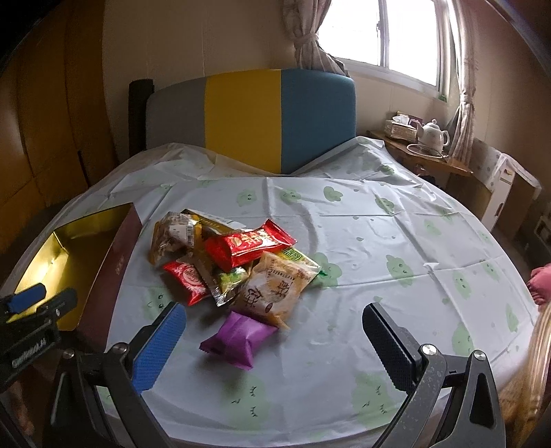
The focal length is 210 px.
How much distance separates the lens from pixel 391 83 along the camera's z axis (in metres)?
0.92

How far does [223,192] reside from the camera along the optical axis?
45.8 cm

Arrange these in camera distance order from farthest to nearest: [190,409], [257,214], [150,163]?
[150,163]
[257,214]
[190,409]

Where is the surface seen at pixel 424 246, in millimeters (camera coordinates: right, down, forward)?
(284, 10, 321)

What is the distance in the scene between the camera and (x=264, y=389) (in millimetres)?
163

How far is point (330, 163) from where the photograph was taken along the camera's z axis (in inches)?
35.47

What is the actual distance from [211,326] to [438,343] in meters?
0.28

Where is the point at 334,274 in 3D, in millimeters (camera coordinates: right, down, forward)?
(86, 46, 279)

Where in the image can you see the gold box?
(52,265)

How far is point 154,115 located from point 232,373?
1.23 m

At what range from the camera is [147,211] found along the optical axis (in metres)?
0.40

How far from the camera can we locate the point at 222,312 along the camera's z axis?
23.1 cm

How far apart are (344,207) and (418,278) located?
0.690ft

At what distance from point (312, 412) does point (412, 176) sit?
2.407ft

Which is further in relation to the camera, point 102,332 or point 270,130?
point 270,130

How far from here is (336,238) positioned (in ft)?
1.12

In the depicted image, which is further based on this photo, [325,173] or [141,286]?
[325,173]

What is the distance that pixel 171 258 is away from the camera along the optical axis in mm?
294
